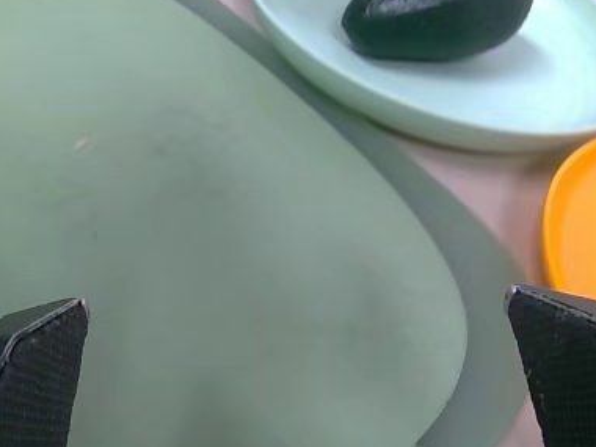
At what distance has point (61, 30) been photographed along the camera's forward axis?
0.259 metres

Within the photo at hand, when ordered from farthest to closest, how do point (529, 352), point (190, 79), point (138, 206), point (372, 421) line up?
point (190, 79), point (138, 206), point (372, 421), point (529, 352)

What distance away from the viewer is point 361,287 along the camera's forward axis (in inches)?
7.92

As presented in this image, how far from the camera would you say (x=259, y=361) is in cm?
17.3

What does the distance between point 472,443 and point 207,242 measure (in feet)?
0.326

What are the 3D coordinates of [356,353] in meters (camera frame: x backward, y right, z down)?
(-0.183, 0.017, 0.039)

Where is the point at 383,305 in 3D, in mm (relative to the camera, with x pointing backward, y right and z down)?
(-198, 27, 26)

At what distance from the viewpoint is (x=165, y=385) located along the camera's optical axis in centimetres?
16.0

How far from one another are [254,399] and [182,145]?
105mm

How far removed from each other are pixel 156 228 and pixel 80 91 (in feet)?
0.245

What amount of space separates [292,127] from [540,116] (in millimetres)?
114

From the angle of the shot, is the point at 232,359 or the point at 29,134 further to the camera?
the point at 29,134

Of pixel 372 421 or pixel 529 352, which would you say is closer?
pixel 529 352

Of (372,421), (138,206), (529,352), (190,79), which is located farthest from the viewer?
(190,79)

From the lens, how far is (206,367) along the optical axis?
167mm

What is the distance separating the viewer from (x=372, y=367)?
181mm

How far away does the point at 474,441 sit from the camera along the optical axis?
171mm

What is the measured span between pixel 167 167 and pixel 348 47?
0.117 meters

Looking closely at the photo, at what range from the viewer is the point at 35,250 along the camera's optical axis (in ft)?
0.598

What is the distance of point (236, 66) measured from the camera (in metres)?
0.268

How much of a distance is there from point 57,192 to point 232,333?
0.254 feet

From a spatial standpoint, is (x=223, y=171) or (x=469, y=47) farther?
(x=469, y=47)

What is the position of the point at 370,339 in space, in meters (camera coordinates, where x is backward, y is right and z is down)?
(-0.188, 0.022, 0.035)
